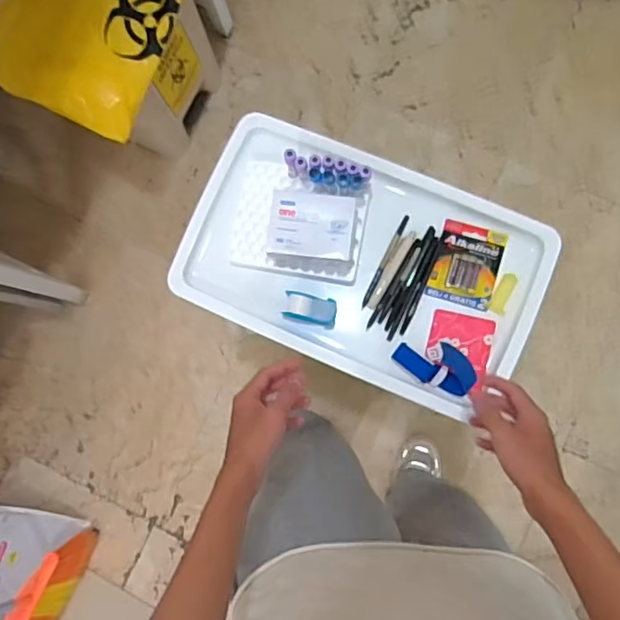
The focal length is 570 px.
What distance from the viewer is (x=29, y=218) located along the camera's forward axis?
148.1 cm

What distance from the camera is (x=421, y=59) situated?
1.409m

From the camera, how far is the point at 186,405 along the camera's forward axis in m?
1.401

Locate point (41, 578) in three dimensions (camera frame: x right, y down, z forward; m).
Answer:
(-0.591, 0.591, 1.253)

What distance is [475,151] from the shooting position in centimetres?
137.1

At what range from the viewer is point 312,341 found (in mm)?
741

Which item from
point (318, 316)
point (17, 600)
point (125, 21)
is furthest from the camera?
point (17, 600)

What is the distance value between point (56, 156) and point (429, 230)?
1129 millimetres

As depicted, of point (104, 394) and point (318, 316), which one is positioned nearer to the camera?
point (318, 316)

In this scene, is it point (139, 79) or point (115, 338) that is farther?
point (115, 338)

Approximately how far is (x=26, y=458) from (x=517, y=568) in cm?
119.1

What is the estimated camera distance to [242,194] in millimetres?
751

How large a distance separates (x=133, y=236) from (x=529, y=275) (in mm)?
1023

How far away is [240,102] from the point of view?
56.58 inches

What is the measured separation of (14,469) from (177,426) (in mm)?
394

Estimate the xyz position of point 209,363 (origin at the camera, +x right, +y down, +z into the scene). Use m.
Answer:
(-0.247, 0.132, 1.404)

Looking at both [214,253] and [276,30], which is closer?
[214,253]

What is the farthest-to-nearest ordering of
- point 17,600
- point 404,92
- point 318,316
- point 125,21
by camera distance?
1. point 404,92
2. point 17,600
3. point 125,21
4. point 318,316

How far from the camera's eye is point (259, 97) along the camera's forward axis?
1.431 m

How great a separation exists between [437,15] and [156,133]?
755 millimetres

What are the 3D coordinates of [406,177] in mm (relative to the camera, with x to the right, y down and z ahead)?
(128, -175, 753)

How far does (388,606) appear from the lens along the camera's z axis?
1.577ft

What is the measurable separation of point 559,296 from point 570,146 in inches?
14.33
